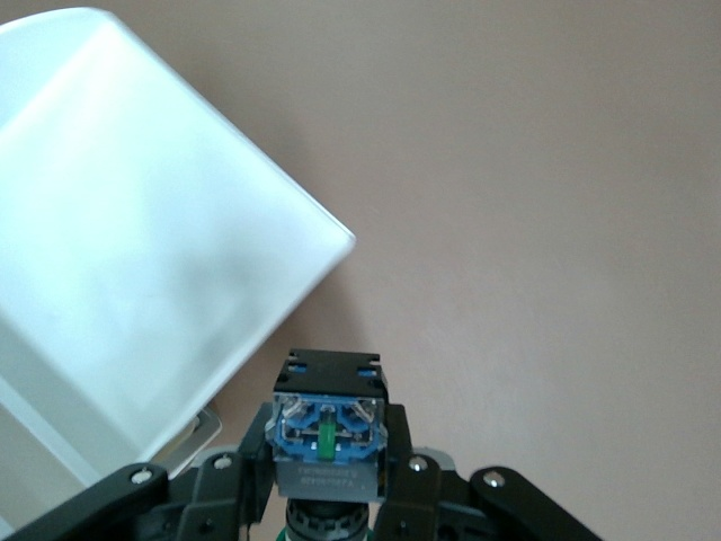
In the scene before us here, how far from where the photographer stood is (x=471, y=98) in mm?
393

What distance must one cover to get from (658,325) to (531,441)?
151mm

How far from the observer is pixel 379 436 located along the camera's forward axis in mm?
130

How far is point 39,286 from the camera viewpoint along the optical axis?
32.6cm

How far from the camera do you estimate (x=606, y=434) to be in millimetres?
375

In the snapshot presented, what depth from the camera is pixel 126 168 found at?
1.078 ft

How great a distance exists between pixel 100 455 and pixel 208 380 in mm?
86

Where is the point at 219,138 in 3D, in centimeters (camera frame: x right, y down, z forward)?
(-10.8, -10.0, 32.4)

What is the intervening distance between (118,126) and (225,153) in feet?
0.283

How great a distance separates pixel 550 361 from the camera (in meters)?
0.380

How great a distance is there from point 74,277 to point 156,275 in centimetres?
6.2

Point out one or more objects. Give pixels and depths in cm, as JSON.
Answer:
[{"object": "button", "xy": [328, 435], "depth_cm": 12.9}]

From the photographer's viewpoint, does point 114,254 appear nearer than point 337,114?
Yes

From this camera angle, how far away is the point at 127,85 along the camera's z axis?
326mm

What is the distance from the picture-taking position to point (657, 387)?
0.375 meters

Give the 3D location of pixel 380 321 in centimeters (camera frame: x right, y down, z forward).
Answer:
(1.5, 4.4, 38.8)

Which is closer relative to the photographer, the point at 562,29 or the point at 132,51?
the point at 132,51
